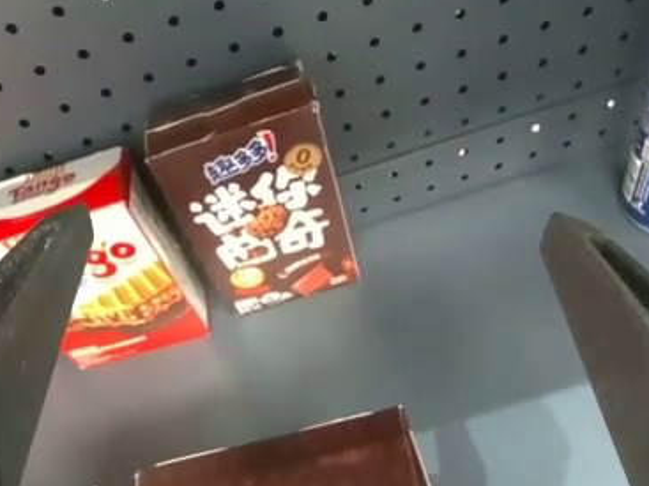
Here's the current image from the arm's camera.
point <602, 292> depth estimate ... 10.1 cm
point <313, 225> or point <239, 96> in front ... point <239, 96>
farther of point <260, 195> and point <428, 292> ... point <428, 292>
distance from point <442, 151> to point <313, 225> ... 11.0 cm
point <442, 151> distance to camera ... 39.6 cm
